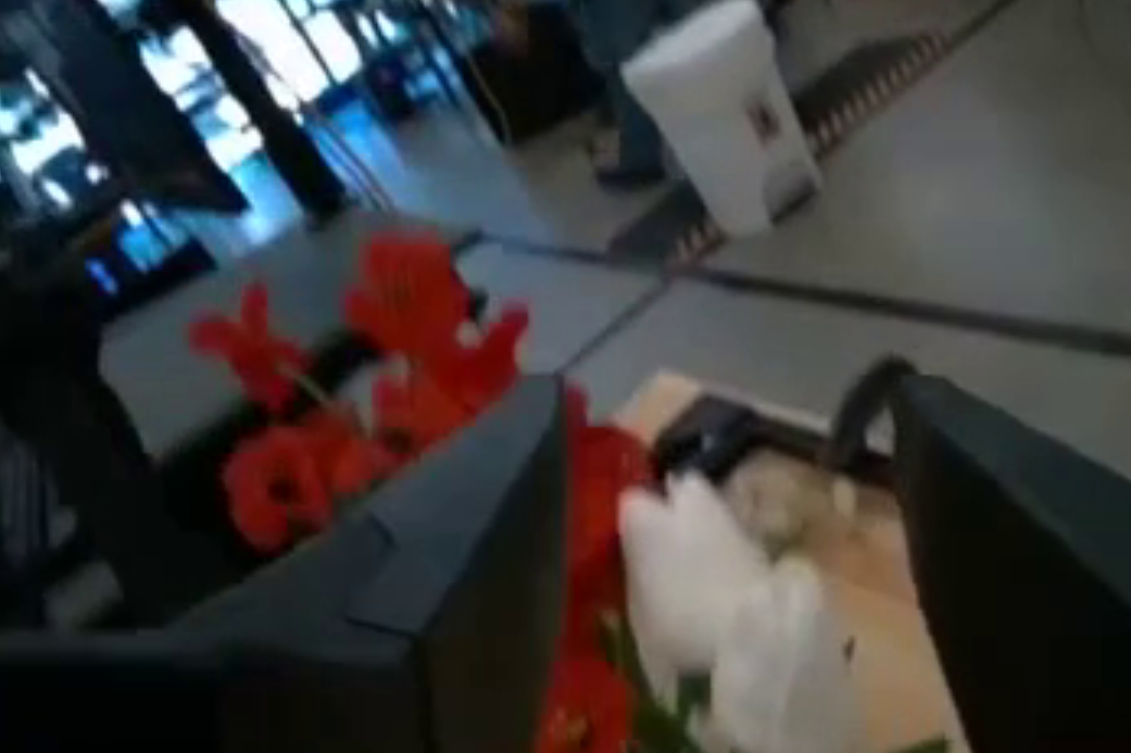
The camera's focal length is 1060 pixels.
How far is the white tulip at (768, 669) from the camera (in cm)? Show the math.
Actual size ~ 2.7 cm
Edge pixels: (716, 680), (844, 655)
Apparent size = sqrt((844 - 716)**2 + (680 - 655)**2) = 130 px
Depth = focal length * actual size / apparent size = 1060 * 2.7 / 130 = 22.0 cm
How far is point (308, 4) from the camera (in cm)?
520.6
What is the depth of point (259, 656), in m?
0.042
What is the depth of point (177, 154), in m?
0.977
